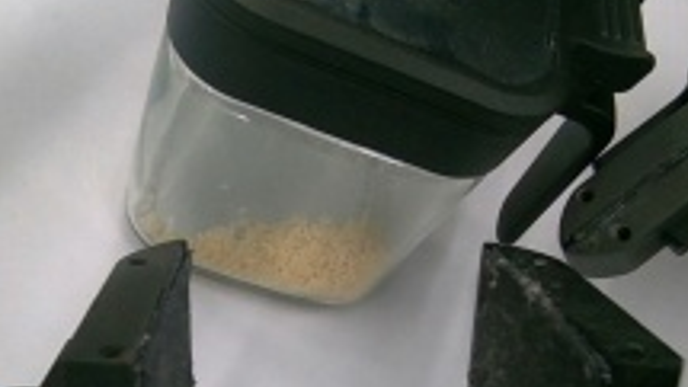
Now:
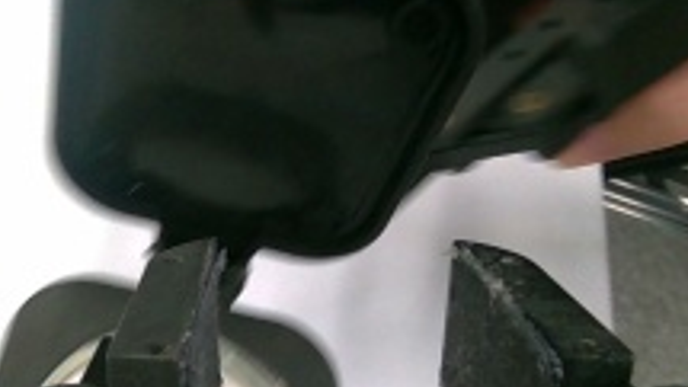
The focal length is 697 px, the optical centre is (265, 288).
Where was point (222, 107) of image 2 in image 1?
out of view
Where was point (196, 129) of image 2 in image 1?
out of view
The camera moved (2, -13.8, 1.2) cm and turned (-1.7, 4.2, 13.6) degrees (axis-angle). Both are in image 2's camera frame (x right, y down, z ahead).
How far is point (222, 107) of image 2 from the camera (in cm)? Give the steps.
Match in image 1: out of view, so can't triangulate
Estimated depth ≈ 13.2 cm
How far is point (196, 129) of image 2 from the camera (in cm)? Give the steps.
Match in image 1: out of view, so can't triangulate
Estimated depth ≈ 13.6 cm
